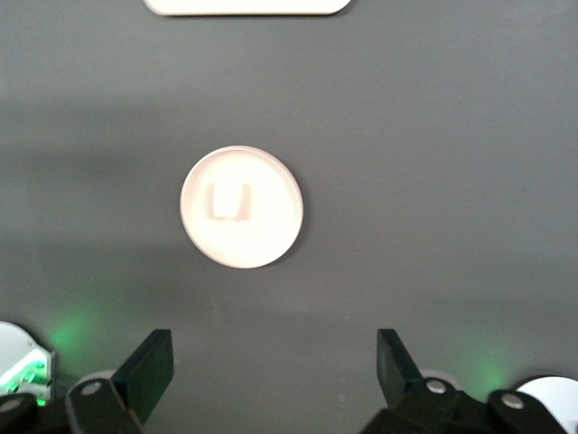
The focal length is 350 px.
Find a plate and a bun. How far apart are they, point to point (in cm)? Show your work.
Plate: pixel (271, 239), depth: about 57.2 cm
Bun: pixel (227, 200), depth: about 53.2 cm
Difference in the image plane: about 8.9 cm
Depth difference = 57.2 - 53.2 = 4.0 cm
Straight-line distance = sqrt(difference in the image plane^2 + depth difference^2) = sqrt(8.9^2 + 4.0^2) = 9.8 cm
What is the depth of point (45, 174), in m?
0.608
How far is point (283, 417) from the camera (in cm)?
68.1
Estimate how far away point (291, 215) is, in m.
0.555
